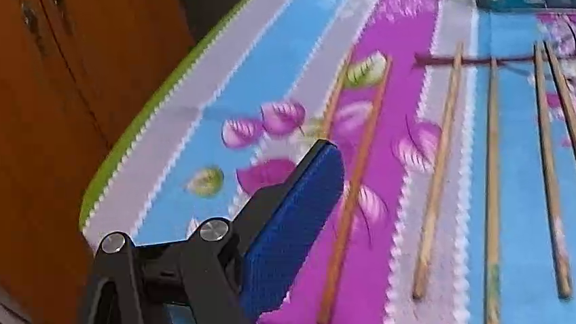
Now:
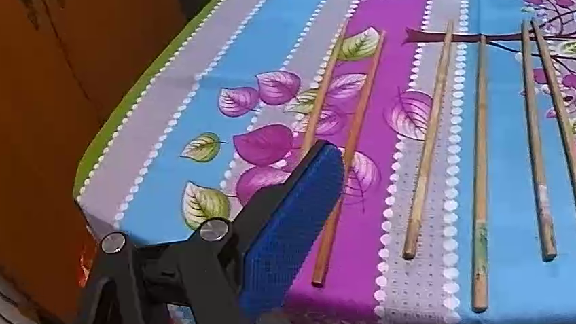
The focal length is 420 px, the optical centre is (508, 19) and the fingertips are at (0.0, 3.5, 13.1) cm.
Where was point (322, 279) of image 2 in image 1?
[328, 322]
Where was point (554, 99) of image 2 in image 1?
[569, 125]
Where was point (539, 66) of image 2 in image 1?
[553, 90]
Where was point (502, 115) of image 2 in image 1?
[515, 144]
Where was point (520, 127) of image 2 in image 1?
[534, 157]
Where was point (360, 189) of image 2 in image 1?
[367, 227]
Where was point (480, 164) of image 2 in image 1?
[492, 198]
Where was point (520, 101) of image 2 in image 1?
[534, 129]
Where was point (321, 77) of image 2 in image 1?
[326, 106]
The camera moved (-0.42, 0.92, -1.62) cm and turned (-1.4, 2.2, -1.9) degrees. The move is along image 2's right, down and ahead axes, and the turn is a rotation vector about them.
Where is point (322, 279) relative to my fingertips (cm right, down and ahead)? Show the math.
In image 1: (328, 322)
Lens distortion: too large to triangulate
Depth by eye ≈ 17.3 cm
Right of the camera ≈ -9.8 cm
Down from the camera ≈ 13.6 cm
From the fingertips = (right, down, depth) − fingertips = (-9.8, 13.6, 17.3) − (0.0, 3.5, 13.1) = (-9.8, 10.1, 4.2) cm
If I closed now, would that point be between the fingertips? no
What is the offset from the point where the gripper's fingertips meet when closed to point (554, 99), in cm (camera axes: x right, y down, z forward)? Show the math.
In image 1: (569, 125)
Lens distortion: too large to triangulate
Depth by eye ≈ 30.5 cm
Right of the camera = (x − centre x) × depth / focal length = (554 − 508) × 30.5 / 420 = 3.3 cm
Down from the camera = (y − centre y) × depth / focal length = (99 − 19) × 30.5 / 420 = 5.8 cm
From the fingertips = (right, down, depth) − fingertips = (3.3, 5.8, 30.5) − (0.0, 3.5, 13.1) = (3.3, 2.3, 17.4) cm
If I closed now, would that point be between the fingertips? no
